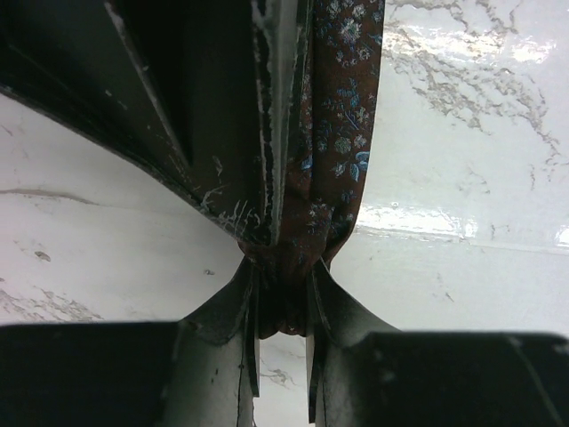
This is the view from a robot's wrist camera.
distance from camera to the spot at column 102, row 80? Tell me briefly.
62 mm.
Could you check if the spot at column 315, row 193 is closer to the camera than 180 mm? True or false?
true
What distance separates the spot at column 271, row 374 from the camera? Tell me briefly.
178 mm.
